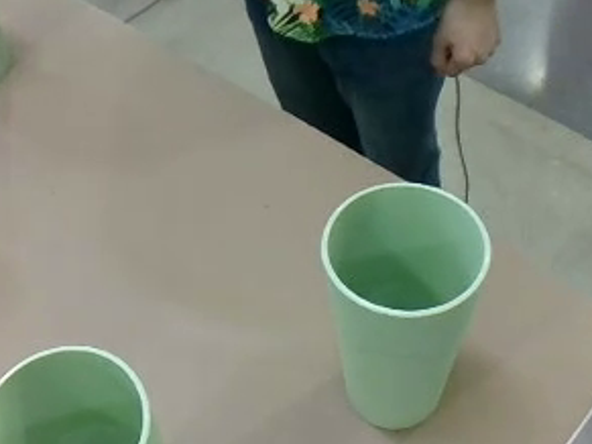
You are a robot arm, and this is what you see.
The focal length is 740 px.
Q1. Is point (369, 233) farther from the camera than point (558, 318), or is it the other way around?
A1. point (558, 318)

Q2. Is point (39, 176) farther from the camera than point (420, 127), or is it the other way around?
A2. point (420, 127)

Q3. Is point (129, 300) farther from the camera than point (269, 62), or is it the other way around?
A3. point (269, 62)

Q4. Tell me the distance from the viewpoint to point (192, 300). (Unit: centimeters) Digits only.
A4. 56

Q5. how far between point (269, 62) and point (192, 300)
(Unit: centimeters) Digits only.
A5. 64

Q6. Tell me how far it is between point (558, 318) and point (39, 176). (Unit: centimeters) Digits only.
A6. 48

